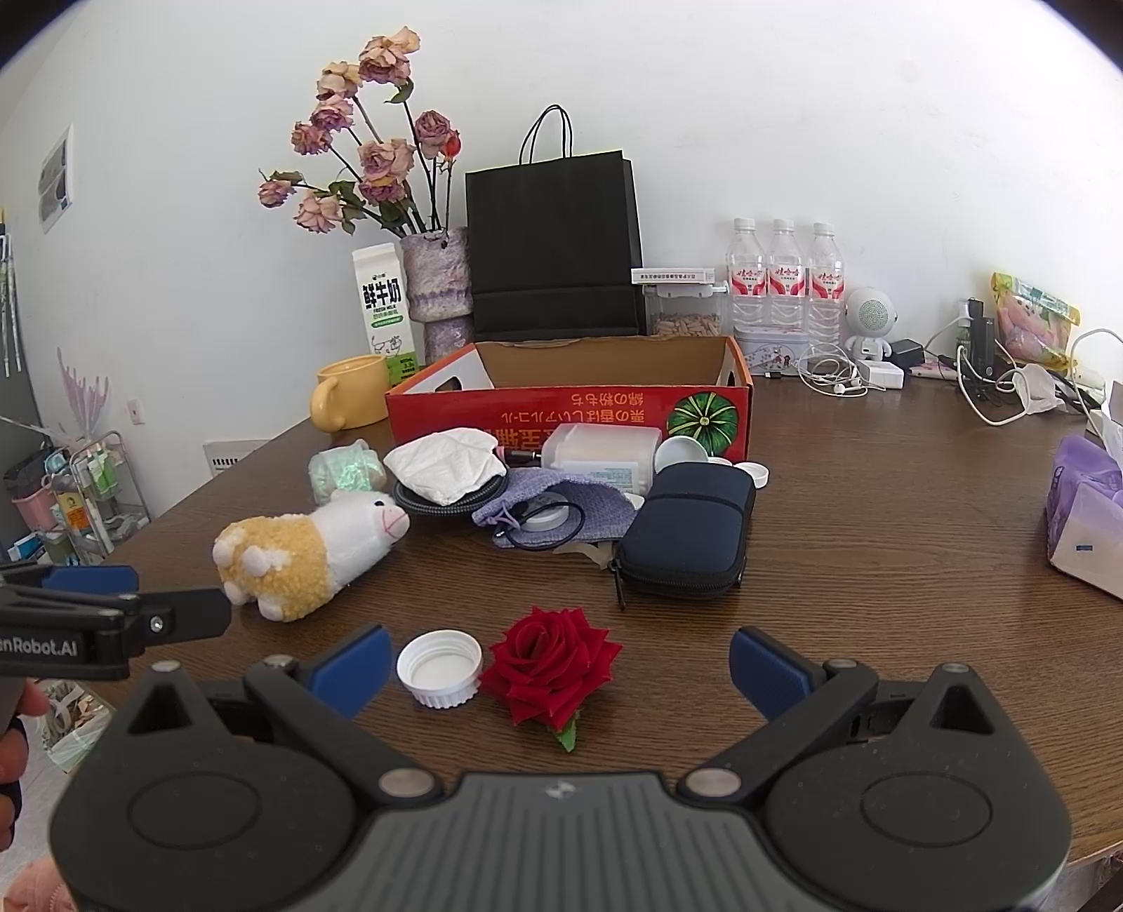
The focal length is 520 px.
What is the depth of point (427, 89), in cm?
68.9
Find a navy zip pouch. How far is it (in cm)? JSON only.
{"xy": [692, 530], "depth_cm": 29.6}
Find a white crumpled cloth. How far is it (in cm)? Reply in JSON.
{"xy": [450, 464], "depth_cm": 38.5}
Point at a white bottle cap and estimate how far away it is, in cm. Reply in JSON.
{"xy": [441, 667], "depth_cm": 24.0}
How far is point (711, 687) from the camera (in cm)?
22.7
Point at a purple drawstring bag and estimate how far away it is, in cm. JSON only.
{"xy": [599, 508], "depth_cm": 34.7}
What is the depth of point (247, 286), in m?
0.968
